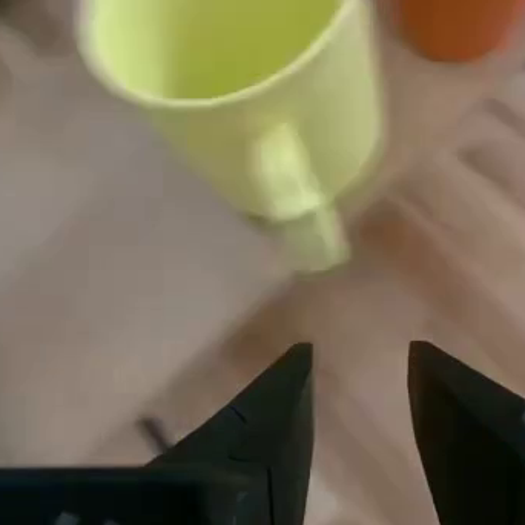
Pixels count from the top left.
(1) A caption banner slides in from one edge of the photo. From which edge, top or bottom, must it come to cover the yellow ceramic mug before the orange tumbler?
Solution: bottom
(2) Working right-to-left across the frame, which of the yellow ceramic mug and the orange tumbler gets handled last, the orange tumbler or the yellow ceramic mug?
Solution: the yellow ceramic mug
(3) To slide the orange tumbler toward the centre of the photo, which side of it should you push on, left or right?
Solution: right
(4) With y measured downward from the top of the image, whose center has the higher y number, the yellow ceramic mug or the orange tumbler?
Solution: the yellow ceramic mug
